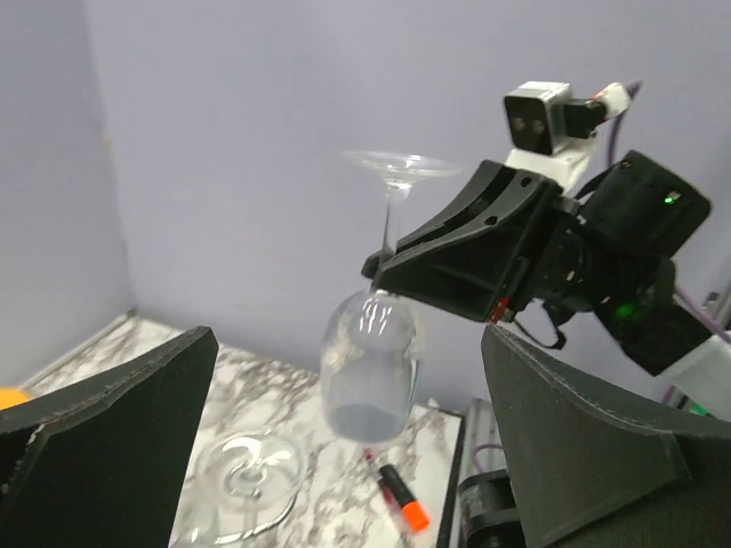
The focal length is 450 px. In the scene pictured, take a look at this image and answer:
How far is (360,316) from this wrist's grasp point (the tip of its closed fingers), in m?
0.115

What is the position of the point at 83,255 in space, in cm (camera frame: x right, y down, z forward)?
(-53.1, -4.6, 82.5)

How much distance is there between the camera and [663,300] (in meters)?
0.326

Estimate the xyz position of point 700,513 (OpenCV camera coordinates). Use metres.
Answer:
(0.043, 0.030, 0.057)

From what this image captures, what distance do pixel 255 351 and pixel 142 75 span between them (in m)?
0.546

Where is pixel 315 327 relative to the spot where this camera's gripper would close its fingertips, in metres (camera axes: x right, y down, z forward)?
(-0.097, 0.073, 0.719)

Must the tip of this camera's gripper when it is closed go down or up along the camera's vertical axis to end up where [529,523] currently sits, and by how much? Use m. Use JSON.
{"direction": "down", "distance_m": 0.041}

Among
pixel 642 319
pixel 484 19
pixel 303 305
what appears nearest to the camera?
pixel 642 319

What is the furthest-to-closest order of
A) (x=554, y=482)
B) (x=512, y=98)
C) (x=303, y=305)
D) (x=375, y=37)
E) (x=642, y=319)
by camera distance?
(x=303, y=305) → (x=375, y=37) → (x=642, y=319) → (x=512, y=98) → (x=554, y=482)

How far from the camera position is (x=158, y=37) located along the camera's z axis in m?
0.688

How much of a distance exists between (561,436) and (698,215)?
0.950 feet

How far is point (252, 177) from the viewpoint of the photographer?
2.484 feet

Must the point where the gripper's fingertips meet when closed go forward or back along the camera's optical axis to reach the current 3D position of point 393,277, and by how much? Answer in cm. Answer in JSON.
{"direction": "forward", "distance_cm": 11.8}

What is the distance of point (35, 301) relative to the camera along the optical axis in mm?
754

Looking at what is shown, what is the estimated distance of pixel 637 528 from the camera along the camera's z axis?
0.068m

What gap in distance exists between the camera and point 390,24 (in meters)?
0.585

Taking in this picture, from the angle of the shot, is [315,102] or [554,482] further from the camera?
[315,102]

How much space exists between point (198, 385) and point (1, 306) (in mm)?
773

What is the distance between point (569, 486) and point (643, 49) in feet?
1.984

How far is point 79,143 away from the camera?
75.7 cm

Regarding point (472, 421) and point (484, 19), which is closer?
point (484, 19)

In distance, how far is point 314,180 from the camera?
72.5cm

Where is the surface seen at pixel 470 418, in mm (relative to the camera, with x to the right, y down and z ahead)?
(181, 249, 802)

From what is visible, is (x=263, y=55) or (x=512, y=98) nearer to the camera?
(x=512, y=98)

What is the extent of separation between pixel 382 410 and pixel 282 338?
0.657m

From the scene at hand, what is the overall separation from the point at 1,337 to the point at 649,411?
0.902m

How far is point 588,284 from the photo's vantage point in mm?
332
